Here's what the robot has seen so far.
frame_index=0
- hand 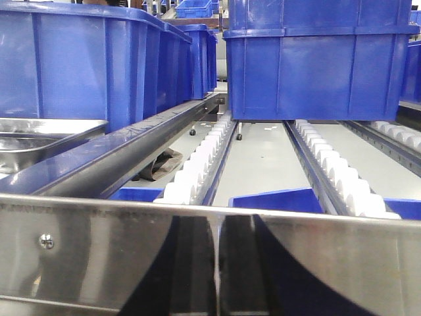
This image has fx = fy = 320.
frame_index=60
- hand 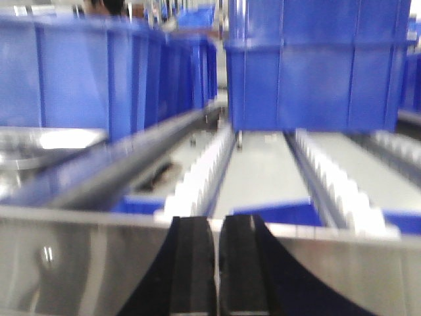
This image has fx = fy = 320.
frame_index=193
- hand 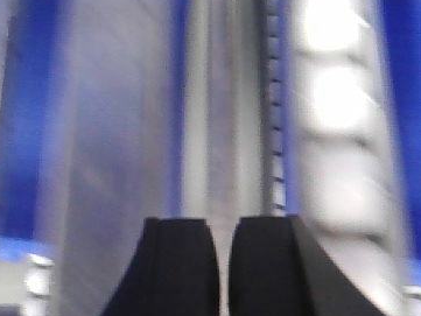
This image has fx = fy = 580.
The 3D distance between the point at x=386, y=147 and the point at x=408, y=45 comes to 63.8 centimeters.
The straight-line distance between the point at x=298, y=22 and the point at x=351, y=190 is 7.8 centimeters.
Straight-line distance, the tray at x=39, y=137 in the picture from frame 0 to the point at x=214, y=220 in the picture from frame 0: 33.7 centimeters.
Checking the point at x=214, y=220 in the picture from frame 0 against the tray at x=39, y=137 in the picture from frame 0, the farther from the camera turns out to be the tray at x=39, y=137 in the picture from frame 0.
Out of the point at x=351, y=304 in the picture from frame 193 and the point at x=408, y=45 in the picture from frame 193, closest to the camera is the point at x=351, y=304 in the picture from frame 193.
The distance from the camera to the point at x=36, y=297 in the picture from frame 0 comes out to 18.1 centimeters.
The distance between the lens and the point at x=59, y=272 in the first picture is 17.7 centimeters.
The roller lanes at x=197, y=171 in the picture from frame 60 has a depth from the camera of 36.7 centimeters.
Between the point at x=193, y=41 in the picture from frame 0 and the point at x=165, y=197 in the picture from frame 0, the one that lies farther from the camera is the point at x=193, y=41 in the picture from frame 0.
